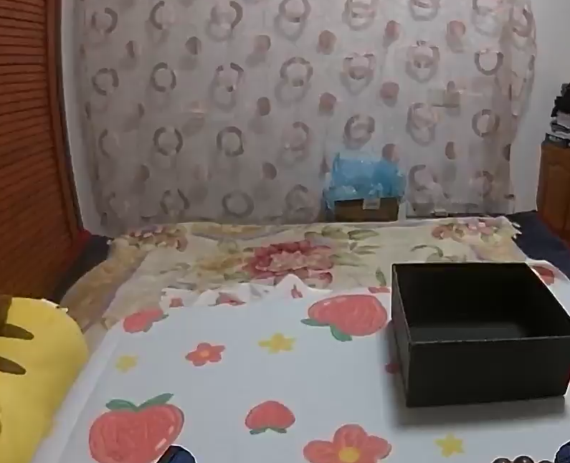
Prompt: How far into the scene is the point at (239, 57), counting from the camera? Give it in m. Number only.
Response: 2.034

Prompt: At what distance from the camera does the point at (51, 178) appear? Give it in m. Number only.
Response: 1.164

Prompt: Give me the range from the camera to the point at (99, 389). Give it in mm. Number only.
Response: 344

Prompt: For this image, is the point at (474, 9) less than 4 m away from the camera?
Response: Yes

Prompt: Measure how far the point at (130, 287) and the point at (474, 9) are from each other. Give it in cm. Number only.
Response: 197.9

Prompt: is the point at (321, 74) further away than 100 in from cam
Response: No

